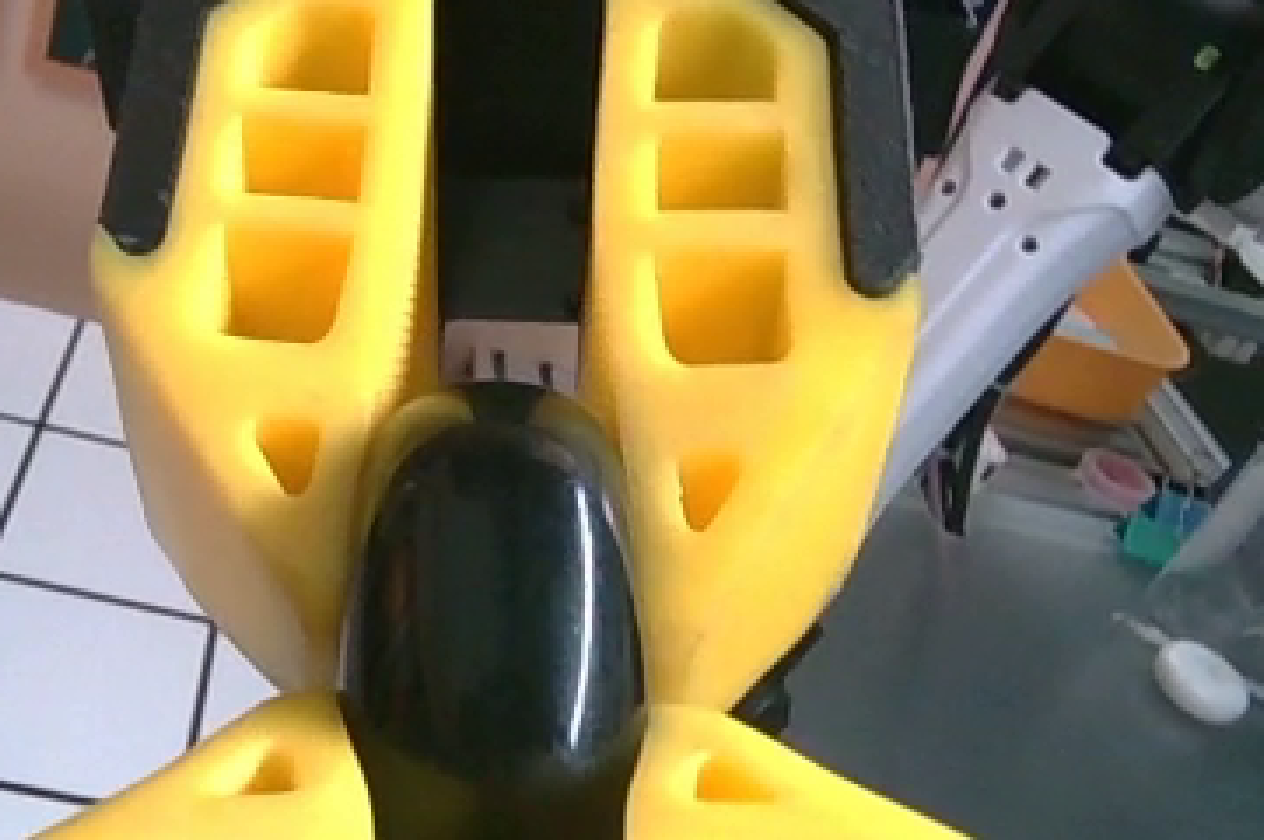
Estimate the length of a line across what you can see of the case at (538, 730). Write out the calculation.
Physical span ≈ 1.8 cm
Edges: (354, 743), (644, 724)
Apparent span = √((644 - 354)² + (743 - 724)²) = 291 px
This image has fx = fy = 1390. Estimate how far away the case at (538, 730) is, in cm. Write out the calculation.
Distance from the camera = focal length × physical span / apparent span = 1390 × 1.8 / 291 = 8.6 cm
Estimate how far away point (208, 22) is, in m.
0.123
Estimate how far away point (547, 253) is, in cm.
16.8
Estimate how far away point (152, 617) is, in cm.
59.0
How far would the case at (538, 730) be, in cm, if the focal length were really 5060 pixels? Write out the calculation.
Distance from the camera = focal length × physical span / apparent span = 5060 × 1.8 / 291 = 31.3 cm
